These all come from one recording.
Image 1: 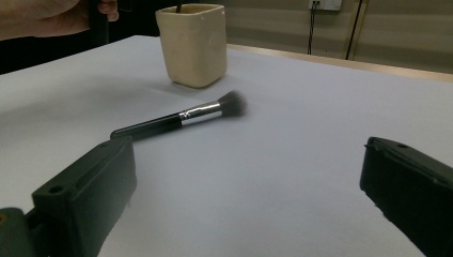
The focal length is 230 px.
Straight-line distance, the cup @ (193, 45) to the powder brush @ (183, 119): 11.3 cm.
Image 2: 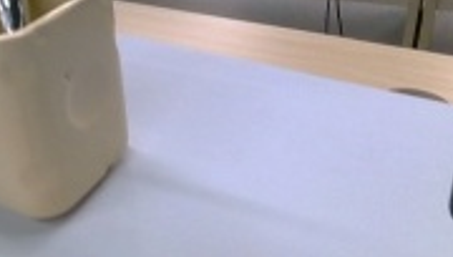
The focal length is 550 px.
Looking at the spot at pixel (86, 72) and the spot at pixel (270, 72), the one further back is the spot at pixel (270, 72).
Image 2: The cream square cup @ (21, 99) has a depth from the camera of 22.6 cm.
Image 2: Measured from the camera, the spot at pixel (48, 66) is 22.7 cm away.
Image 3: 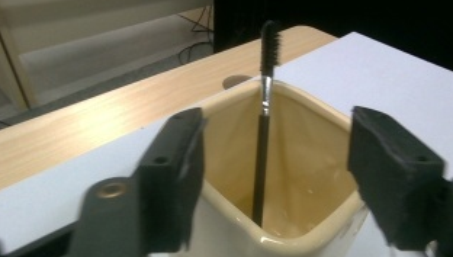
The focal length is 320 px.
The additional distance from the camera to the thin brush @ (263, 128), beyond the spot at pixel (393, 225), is 8.2 cm.
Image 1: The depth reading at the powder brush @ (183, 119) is 27.4 cm.
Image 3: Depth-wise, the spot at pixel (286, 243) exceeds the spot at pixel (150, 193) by 2.4 cm.
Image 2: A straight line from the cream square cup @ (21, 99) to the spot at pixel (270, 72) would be 20.3 cm long.
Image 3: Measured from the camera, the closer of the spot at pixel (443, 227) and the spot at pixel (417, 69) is the spot at pixel (443, 227).
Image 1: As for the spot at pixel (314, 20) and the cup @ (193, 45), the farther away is the spot at pixel (314, 20).
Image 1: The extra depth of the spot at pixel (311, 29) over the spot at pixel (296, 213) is 122.7 cm.
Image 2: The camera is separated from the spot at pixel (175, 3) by 170.0 cm.
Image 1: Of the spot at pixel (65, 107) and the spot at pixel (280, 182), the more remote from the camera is the spot at pixel (65, 107).
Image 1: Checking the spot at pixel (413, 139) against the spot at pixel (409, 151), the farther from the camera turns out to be the spot at pixel (413, 139).
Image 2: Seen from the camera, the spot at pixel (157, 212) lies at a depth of 28.1 cm.
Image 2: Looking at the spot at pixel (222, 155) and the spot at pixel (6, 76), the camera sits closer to the spot at pixel (6, 76).
